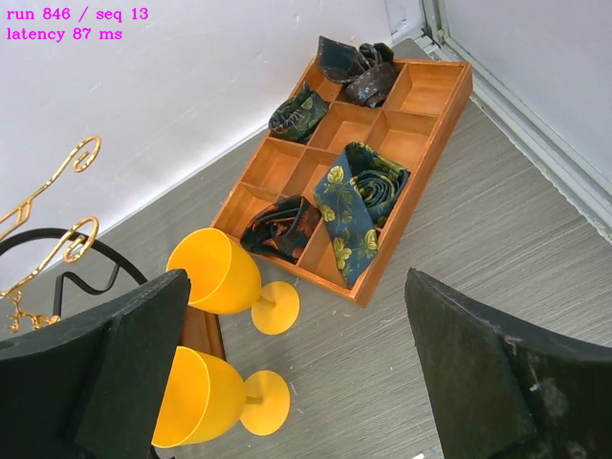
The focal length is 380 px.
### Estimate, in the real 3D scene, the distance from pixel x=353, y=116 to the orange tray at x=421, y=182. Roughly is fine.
157 mm

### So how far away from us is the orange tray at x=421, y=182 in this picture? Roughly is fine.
473 mm

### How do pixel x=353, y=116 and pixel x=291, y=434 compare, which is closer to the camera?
pixel x=291, y=434

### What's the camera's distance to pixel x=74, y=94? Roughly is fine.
559 mm

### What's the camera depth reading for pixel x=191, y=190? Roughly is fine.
696 mm

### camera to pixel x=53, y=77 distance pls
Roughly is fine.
533 mm

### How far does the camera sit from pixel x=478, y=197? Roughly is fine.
455 mm

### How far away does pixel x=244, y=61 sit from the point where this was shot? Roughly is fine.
600 mm

